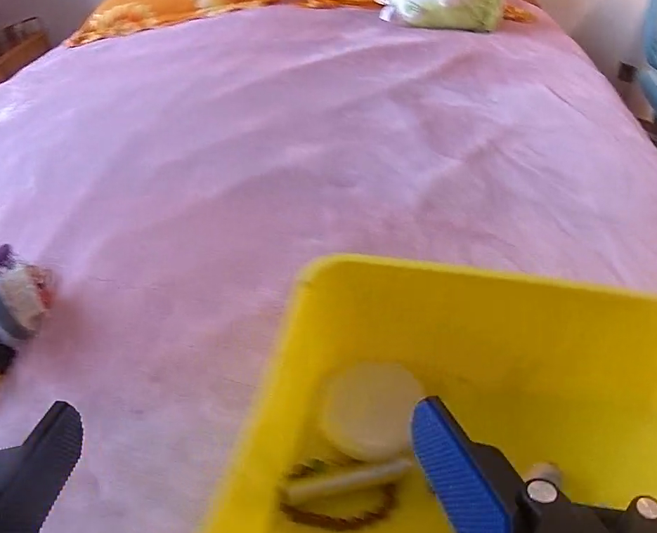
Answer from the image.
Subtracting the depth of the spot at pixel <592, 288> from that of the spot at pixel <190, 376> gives 7.8 centimetres.
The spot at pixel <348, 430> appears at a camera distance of 28.1 centimetres.
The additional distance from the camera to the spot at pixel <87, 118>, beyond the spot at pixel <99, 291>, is 31.6 centimetres.
